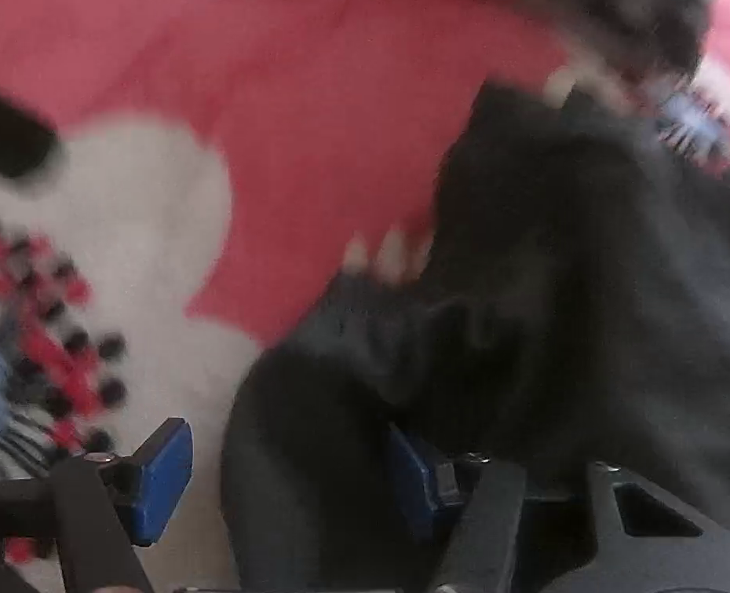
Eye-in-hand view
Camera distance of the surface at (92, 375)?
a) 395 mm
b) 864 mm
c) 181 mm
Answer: c
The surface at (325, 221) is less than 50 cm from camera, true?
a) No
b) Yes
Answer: b
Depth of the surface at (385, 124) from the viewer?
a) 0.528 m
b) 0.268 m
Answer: b
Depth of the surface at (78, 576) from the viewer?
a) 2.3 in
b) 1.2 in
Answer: a
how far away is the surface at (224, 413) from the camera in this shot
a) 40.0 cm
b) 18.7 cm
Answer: b
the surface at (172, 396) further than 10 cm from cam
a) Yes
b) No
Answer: a
